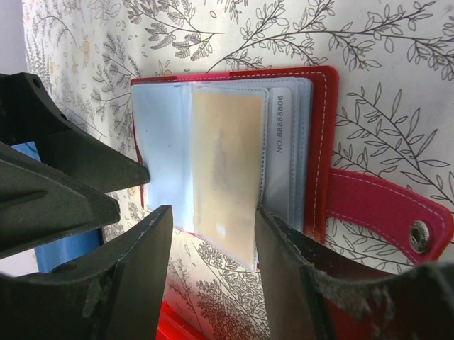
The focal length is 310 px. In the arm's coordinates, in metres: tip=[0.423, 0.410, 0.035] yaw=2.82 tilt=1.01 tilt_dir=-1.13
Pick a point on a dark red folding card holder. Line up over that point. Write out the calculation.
Dark red folding card holder: pixel (354, 197)
Going straight down, the gripper lands at: (238, 203)
Error right in the image ≈ 0.056 m
Error up in the image ≈ 0.013 m
Image right, in the arm's axes = (cos(yaw), sin(yaw)) = (cos(2.82), sin(2.82)) = (-0.949, 0.316)
Image up, in the arm's axes = (-sin(yaw), cos(yaw)) = (-0.316, -0.949)
Move = error right * image right + error up * image up = 0.056 * (-0.949, 0.316) + 0.013 * (-0.316, -0.949) = (-0.057, 0.005) m
Target = tip + move = (0.423, 0.410) + (-0.057, 0.005) = (0.366, 0.415) m
Length of the move = sqrt((-0.057)^2 + 0.005^2) = 0.057 m
Lined up to begin with (within 0.02 m)? 0.057 >= 0.02, so no
